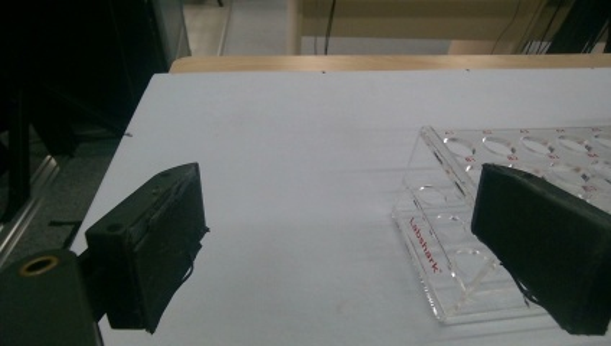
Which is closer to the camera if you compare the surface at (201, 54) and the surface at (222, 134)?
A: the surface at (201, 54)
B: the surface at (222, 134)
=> B
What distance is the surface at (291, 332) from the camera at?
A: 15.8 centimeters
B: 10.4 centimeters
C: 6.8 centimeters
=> A
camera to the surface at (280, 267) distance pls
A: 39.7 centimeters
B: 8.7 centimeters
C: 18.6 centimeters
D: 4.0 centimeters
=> C
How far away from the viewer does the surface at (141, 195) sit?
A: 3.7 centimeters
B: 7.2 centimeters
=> B
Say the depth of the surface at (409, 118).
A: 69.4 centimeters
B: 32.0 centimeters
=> B
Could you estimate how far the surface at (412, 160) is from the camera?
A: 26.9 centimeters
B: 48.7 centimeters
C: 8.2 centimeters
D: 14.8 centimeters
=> A
